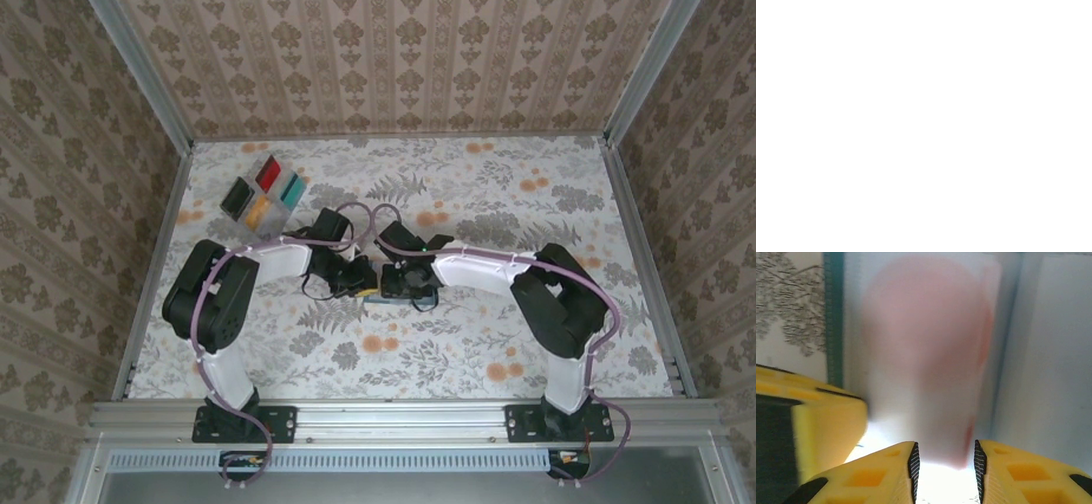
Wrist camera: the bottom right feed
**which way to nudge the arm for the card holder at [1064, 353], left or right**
right

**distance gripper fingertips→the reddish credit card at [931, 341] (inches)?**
1.8

